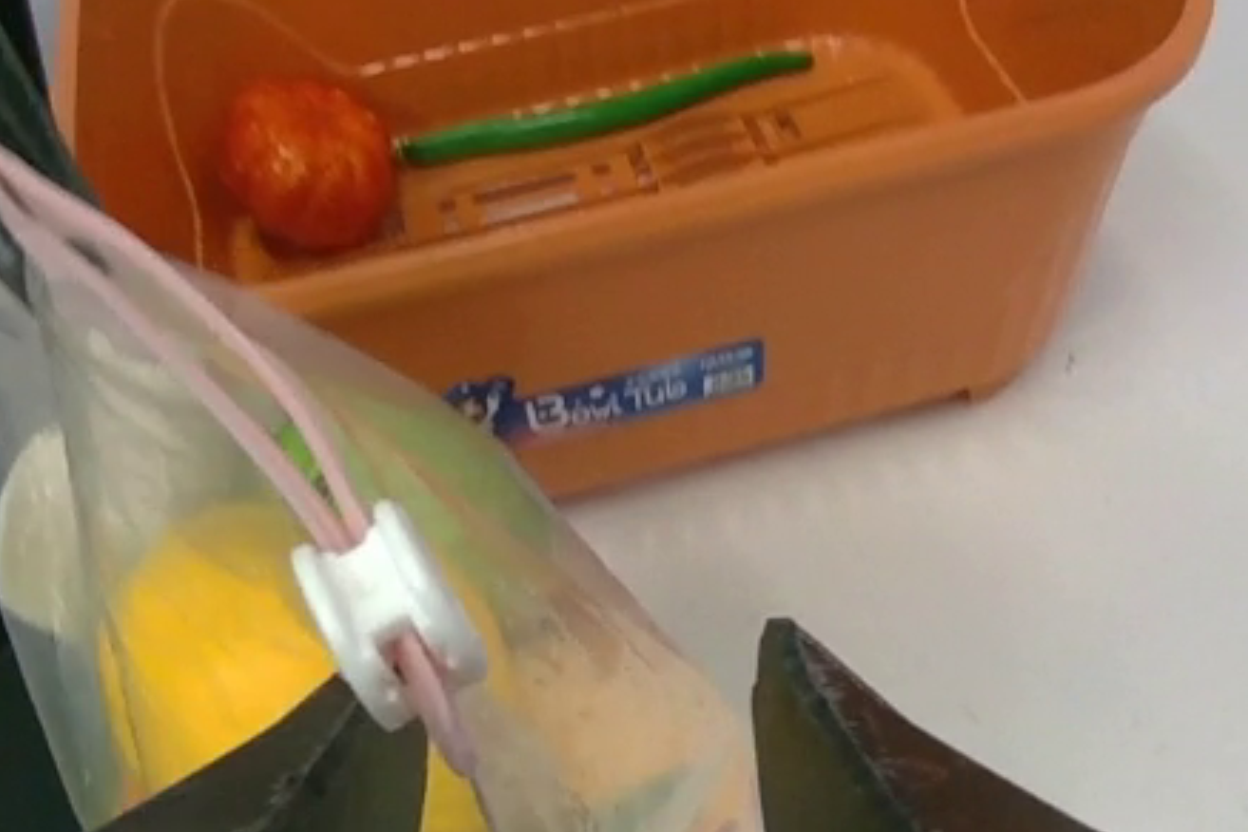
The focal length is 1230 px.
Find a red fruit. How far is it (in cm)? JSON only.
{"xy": [303, 160], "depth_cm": 53.5}
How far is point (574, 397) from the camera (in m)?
0.429
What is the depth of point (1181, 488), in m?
0.483
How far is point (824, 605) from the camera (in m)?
0.469
